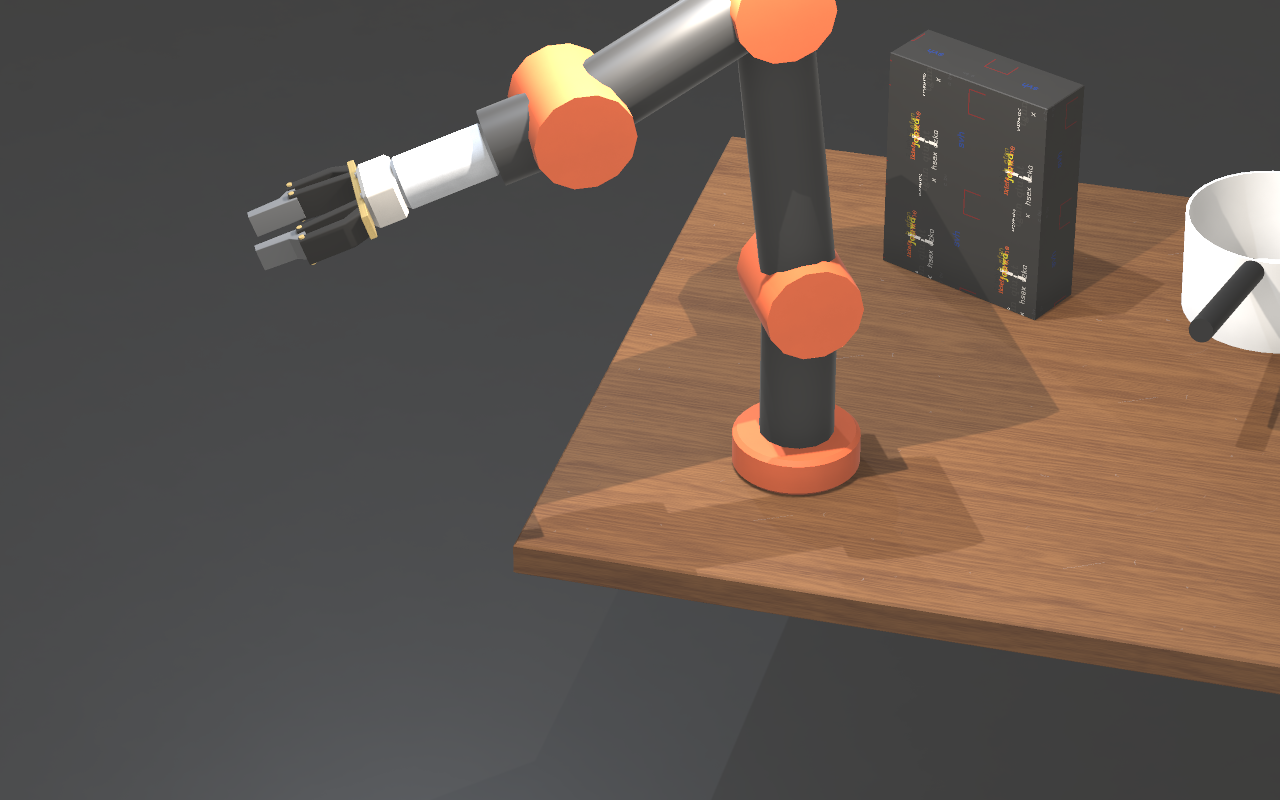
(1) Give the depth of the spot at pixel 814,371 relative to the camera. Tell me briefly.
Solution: Estimated at 356 cm.
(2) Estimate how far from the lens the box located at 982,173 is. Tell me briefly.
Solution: Approximately 381 cm.
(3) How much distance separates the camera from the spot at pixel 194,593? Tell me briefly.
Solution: That's 457 cm.
